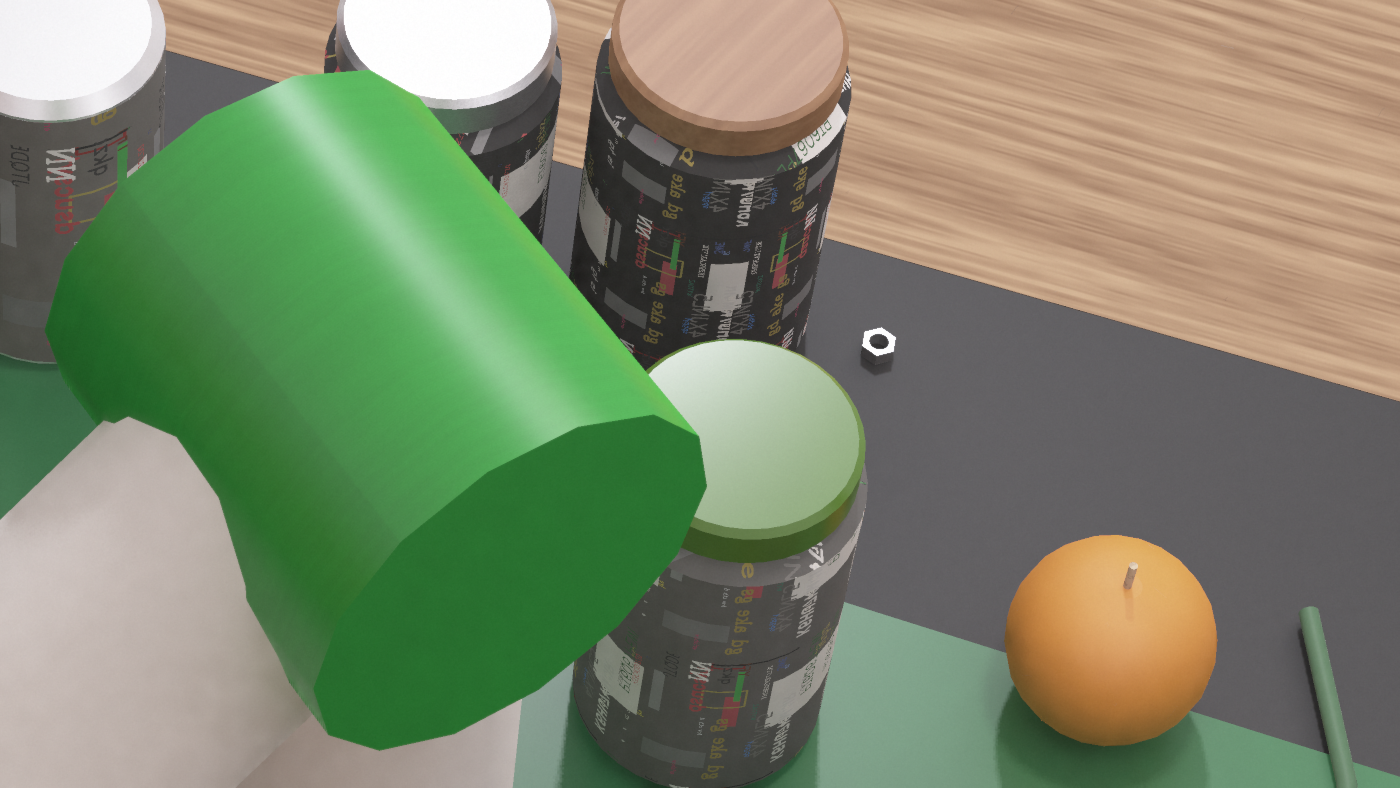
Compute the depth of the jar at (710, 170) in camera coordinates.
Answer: Approximately 1.37m.
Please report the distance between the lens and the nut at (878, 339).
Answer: Approximately 1.48m.
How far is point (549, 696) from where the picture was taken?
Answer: Approximately 1.39m.
